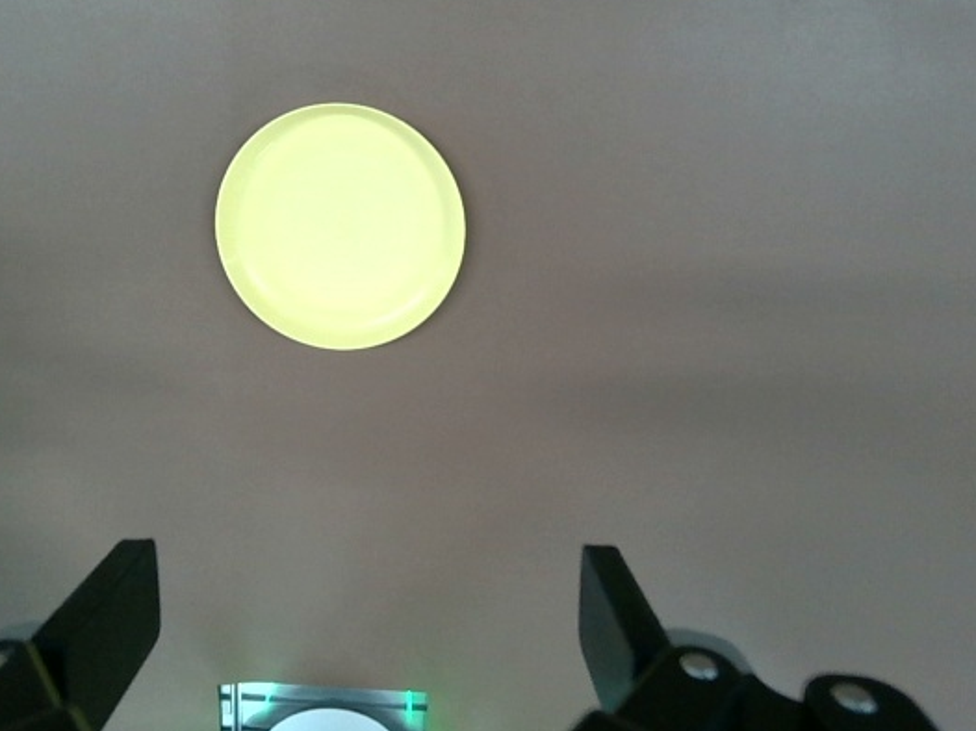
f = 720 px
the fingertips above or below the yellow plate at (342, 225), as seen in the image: Below.
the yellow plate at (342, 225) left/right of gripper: Left.
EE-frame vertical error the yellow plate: Up 7.3 cm.
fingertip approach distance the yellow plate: 39.1 cm.
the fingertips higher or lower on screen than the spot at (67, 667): Higher.
